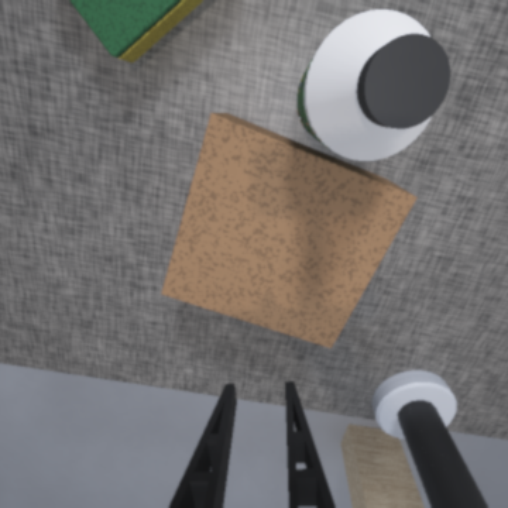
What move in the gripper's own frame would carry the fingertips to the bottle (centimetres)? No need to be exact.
4 cm to the right / 11 cm up / 4 cm forward
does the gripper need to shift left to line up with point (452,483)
no
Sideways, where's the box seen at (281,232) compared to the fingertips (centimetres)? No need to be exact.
1 cm to the right
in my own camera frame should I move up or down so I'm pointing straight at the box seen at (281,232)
up
